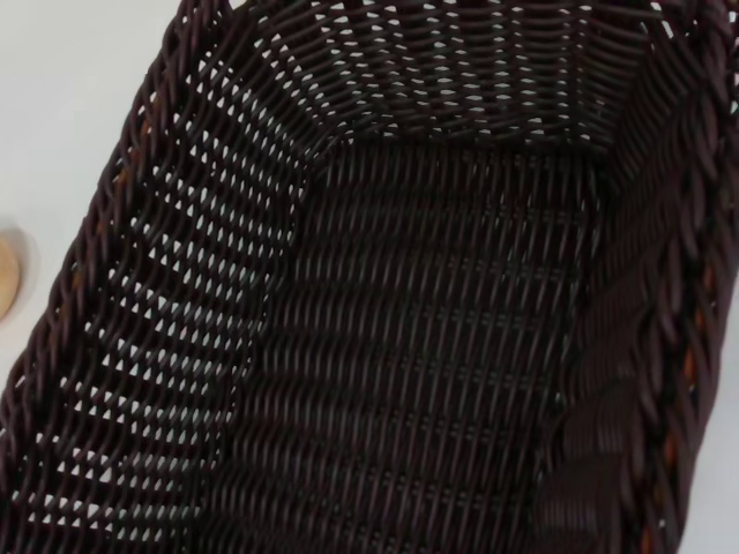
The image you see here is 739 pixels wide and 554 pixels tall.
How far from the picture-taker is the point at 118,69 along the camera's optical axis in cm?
47.0

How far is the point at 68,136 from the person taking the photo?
468 mm

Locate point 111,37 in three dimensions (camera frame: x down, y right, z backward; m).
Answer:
(-0.164, -0.181, -0.481)

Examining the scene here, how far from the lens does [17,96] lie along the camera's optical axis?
49.7 cm

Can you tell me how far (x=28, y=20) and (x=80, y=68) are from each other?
7.4 centimetres

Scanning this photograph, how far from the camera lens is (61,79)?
0.487m

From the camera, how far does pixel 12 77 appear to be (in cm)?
50.2

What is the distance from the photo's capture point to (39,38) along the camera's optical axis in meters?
0.506

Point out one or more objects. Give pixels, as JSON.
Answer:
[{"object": "basket", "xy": [426, 334]}]

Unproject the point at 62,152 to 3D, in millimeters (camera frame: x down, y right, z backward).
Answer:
(-83, -207, -465)

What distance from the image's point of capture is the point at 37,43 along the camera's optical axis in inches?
19.89

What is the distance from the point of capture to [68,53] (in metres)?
0.491

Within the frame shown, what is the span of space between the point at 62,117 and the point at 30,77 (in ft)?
0.169
